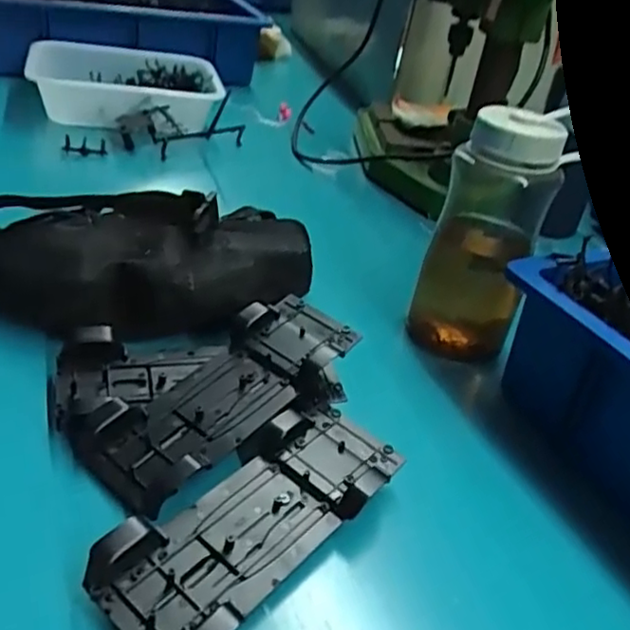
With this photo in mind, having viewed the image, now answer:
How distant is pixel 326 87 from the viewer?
988 millimetres

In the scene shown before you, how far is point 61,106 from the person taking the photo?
0.850 meters

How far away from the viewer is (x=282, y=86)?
4.413ft

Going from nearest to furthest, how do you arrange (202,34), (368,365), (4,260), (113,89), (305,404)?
1. (305,404)
2. (4,260)
3. (368,365)
4. (113,89)
5. (202,34)

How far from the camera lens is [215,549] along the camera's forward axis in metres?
0.362

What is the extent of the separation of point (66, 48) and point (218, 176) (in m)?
0.313

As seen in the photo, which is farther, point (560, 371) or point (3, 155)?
point (3, 155)

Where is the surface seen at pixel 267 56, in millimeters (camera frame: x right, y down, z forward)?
(-94, -508, 1298)

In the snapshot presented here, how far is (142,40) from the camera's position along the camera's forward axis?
3.274 ft

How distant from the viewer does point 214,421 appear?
42.9cm

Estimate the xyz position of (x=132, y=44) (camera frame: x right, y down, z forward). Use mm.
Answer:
(-284, -421, 1026)

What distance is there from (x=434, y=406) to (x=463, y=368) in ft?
0.149

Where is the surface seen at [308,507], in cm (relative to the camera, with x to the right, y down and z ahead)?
(-0.4, 11.5, 39.4)

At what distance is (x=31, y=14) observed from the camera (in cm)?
103.1

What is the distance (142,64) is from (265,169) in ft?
0.823

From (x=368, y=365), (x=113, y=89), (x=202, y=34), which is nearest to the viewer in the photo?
(x=368, y=365)

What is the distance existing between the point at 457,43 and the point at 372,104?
17.0 cm

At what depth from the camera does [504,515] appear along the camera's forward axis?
1.543 ft

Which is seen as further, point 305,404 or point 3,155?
point 3,155

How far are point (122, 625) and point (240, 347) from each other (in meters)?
0.205

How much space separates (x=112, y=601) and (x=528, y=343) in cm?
34.5

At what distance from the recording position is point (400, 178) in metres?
0.879

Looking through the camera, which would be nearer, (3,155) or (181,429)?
(181,429)
